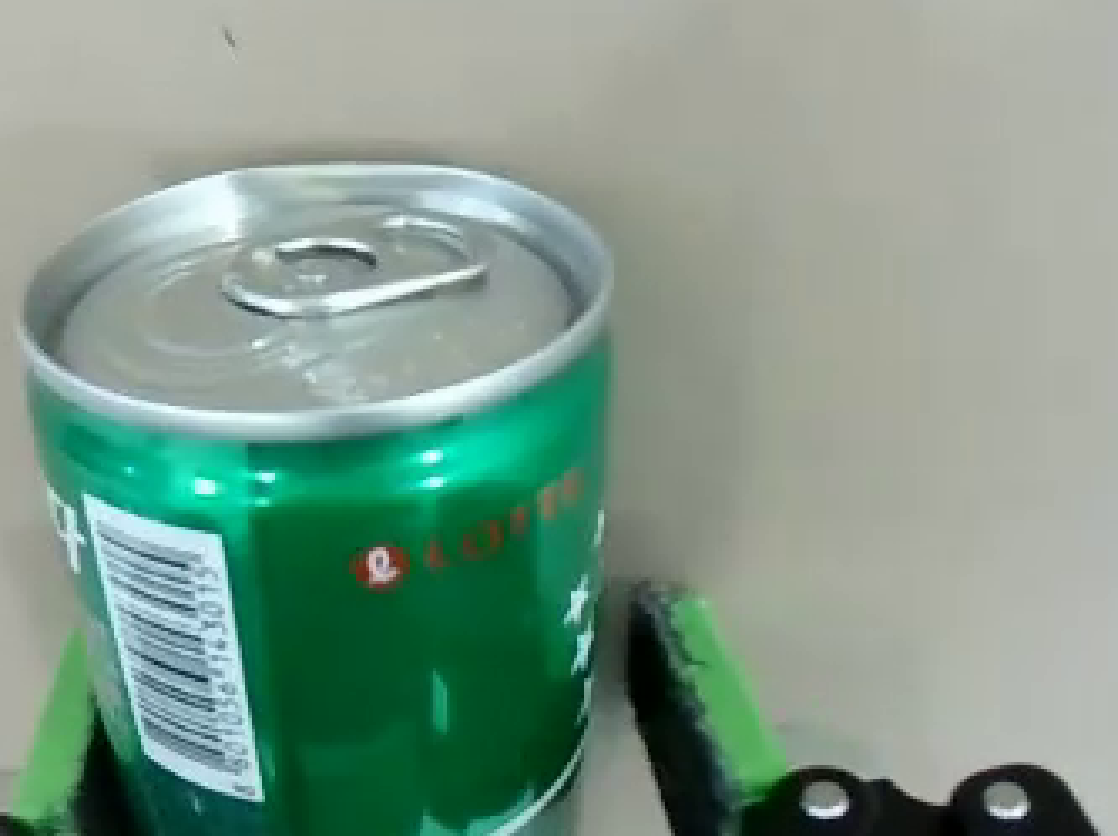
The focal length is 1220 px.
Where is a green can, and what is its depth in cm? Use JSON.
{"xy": [317, 381], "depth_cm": 9.3}
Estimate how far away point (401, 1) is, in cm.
12.1
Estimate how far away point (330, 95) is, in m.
0.126
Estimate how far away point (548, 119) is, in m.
0.125
